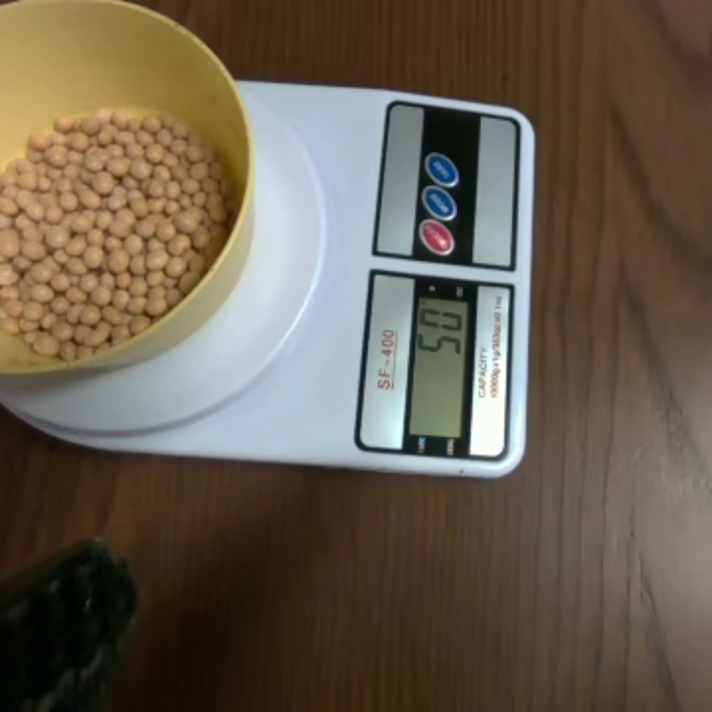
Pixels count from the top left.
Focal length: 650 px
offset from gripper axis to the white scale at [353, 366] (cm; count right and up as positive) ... [-2.9, -3.5]
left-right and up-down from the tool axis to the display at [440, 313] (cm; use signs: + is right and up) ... [0.3, -2.1]
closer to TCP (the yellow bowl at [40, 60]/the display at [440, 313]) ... display
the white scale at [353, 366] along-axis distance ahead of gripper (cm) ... 13.8
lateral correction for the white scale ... left
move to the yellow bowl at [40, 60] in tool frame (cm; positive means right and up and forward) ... [-12.9, 6.7, 16.1]
